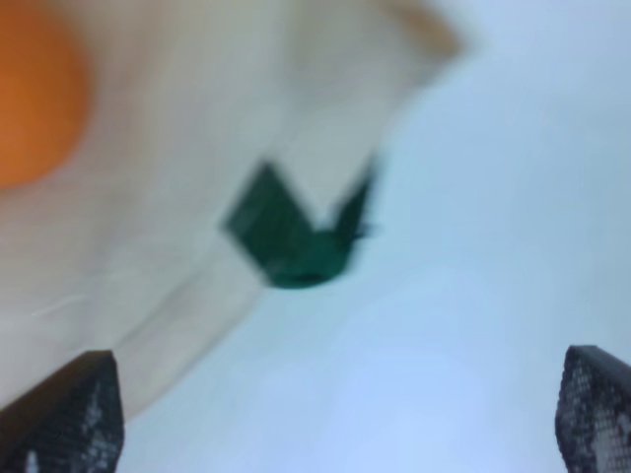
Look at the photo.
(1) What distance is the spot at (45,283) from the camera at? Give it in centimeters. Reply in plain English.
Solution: 28cm or so.
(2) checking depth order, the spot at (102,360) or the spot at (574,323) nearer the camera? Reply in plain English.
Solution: That's the spot at (102,360).
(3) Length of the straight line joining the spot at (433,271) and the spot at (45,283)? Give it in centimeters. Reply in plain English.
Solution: About 18cm apart.
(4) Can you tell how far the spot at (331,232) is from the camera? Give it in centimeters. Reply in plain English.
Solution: Roughly 29cm from the viewpoint.
